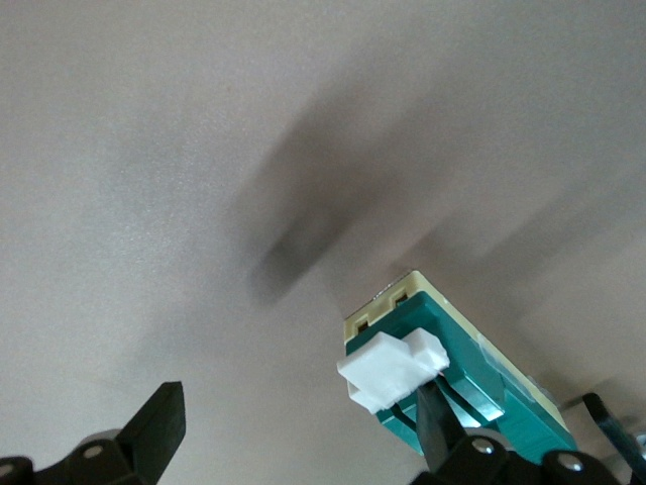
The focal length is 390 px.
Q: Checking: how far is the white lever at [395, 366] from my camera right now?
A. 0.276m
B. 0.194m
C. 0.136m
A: C.
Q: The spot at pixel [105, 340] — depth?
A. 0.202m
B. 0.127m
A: A.
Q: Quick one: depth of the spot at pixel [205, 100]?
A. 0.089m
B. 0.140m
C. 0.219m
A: B.
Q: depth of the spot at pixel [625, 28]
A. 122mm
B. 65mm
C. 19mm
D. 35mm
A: A.
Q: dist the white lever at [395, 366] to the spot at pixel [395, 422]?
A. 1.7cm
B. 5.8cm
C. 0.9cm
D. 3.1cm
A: D.
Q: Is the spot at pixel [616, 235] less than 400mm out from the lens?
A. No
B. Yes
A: B.
